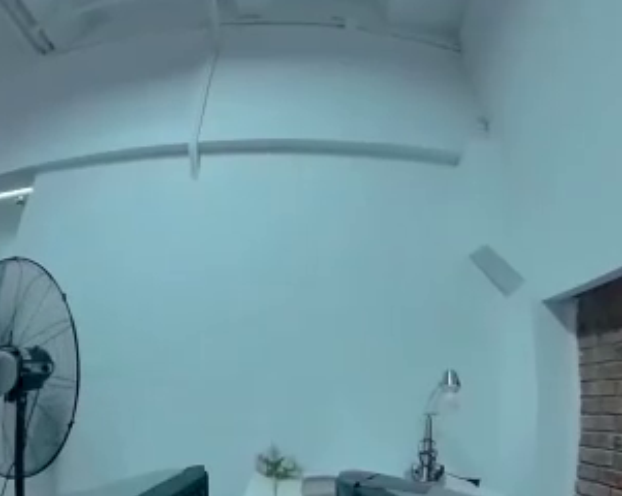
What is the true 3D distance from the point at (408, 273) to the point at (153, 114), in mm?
about 1393 millimetres
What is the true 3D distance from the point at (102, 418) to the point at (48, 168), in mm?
about 1335 millimetres
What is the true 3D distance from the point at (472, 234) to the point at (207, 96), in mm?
about 1370 millimetres
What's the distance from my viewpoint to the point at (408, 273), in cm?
about 119.3 centimetres
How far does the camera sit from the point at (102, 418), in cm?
about 91.2 centimetres
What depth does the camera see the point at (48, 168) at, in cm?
about 136.0 centimetres
